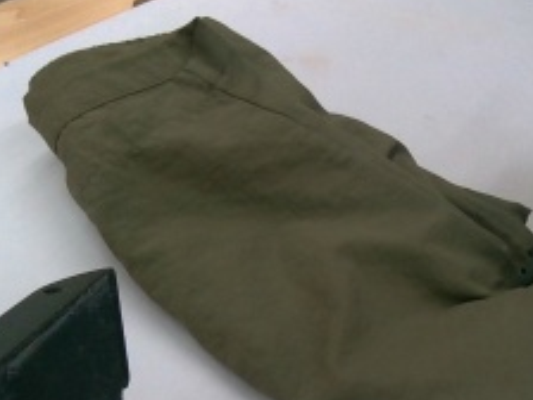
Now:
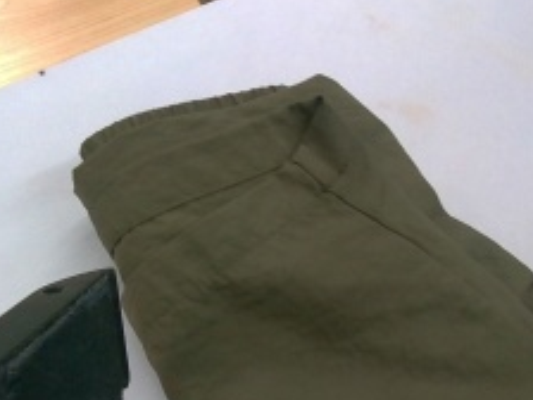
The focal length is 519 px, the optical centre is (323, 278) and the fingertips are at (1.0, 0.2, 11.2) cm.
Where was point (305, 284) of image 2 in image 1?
[198, 147]
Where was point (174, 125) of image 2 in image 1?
[94, 54]
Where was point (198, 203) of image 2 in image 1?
[114, 103]
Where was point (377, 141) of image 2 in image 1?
[259, 61]
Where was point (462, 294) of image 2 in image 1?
[327, 147]
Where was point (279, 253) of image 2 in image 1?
[177, 128]
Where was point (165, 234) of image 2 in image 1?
[90, 123]
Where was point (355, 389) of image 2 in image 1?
[250, 225]
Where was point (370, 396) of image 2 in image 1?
[262, 228]
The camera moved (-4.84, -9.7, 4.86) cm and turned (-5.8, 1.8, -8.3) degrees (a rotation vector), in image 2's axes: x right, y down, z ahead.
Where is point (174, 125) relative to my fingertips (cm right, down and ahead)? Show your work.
Same point in image 1: (94, 54)
Lens distortion: small
With the camera's turn undone = (94, 54) rotated by (5.8, -1.8, 8.3) degrees = (102, -50)
Shift in y = -50 - 125 = -175 px
Pixels from centre = -50 - 278 = -328 px
Depth = (focal length × move down - pixels from centre × move ahead) / shift = (519 × (-9.7) - (-328) × 4.86) / (-175) = (-5034.3 - (-1594.08)) / (-175) = -3440.22 / (-175) = 19.7 cm
Right of the camera = (x - centre x) × depth / focal length = (174 - 323) × 19.7 / 519 = -5.7 cm
Down from the camera = (y - centre y) × depth / focal length = (125 - 278) × 19.7 / 519 = -5.8 cm
Offset = (right, down, depth) - fingertips = (-5.7, -5.8, 19.7) - (1.0, 0.2, 11.2) = (-6.7, -6.0, 8.5) cm
If I closed now, would that point be between the fingertips? no
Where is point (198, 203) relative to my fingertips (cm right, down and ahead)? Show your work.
Same point in image 1: (114, 103)
Lens distortion: small
With the camera's turn undone = (114, 103) rotated by (5.8, -1.8, 8.3) degrees = (118, 8)
Shift in y = 8 - 203 = -195 px
Pixels from centre = 8 - 278 = -270 px
Depth = (focal length × move down - pixels from centre × move ahead) / shift = (519 × (-9.7) - (-270) × 4.86) / (-195) = (-5034.3 - (-1312.2)) / (-195) = -3722.1 / (-195) = 19.1 cm
Right of the camera = (x - centre x) × depth / focal length = (198 - 323) × 19.1 / 519 = -4.6 cm
Down from the camera = (y - centre y) × depth / focal length = (203 - 278) × 19.1 / 519 = -2.8 cm
Offset = (right, down, depth) - fingertips = (-4.6, -2.8, 19.1) - (1.0, 0.2, 11.2) = (-5.6, -3.0, 7.9) cm
If I closed now, would that point be between the fingertips? no
